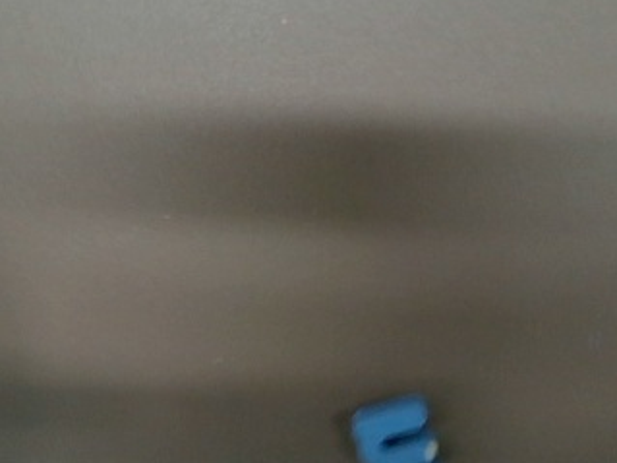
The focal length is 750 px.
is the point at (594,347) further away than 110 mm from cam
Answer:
yes
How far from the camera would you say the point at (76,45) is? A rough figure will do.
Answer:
217 mm
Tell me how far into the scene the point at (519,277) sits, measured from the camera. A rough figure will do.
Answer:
238 mm
